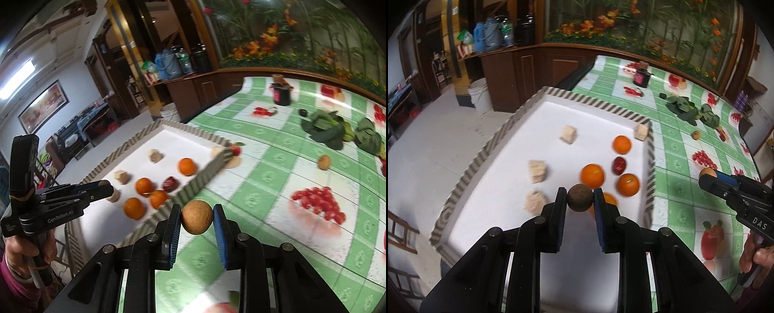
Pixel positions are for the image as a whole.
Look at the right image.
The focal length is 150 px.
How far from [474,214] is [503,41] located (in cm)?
158.7

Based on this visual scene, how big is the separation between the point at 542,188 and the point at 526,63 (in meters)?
1.356

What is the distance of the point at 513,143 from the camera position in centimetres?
21.8

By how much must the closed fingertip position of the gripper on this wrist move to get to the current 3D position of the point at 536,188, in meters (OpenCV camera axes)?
(-0.055, 0.005, 0.052)

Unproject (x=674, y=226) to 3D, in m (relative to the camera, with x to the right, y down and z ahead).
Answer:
(0.138, 0.100, 0.166)

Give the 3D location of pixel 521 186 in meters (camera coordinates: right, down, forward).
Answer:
(-0.075, 0.038, 0.180)

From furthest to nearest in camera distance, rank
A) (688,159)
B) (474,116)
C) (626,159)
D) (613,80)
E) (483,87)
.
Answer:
(474,116)
(483,87)
(613,80)
(688,159)
(626,159)

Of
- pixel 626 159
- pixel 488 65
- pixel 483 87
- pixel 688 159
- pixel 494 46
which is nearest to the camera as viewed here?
pixel 626 159

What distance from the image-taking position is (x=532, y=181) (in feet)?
0.603

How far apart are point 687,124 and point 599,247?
39.3 cm

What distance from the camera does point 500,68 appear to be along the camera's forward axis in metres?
1.074

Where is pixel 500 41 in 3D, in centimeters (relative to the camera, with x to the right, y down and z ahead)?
(-75.5, -110.7, 93.9)

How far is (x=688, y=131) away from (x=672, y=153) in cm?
13.7

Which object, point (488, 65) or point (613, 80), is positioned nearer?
point (613, 80)

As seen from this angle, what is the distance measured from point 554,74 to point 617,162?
1.334m

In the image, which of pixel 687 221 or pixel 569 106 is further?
pixel 569 106

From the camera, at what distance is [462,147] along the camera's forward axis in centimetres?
115.1

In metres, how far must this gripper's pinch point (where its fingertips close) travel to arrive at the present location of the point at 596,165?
0.065

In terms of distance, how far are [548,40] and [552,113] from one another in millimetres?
1227

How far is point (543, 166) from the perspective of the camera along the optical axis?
0.561ft

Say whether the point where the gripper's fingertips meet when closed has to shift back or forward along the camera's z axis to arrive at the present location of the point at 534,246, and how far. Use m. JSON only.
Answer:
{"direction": "back", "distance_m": 0.073}

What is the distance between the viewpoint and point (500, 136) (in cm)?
19.2

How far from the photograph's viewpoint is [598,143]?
24.4 centimetres

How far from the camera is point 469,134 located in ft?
4.150

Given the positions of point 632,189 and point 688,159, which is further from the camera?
point 688,159

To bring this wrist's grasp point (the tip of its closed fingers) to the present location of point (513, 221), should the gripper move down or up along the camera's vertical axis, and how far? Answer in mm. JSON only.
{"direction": "down", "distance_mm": 40}

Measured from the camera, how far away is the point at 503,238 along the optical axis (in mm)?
64
